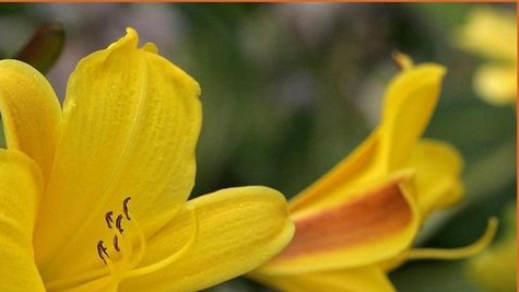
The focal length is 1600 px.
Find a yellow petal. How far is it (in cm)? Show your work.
Pixel: (118, 152)
Edges: (50, 279), (160, 58)
Size in pixels = sqrt((160 - 50)**2 + (279 - 58)**2) = 247 px
Physical size ~ 3.9 cm
Distance = focal length * physical size / size in pixels = 1600 * 3.9 / 247 = 25.3 cm
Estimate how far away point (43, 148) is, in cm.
24.3
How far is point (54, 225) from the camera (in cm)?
25.4
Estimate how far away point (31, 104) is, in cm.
23.8
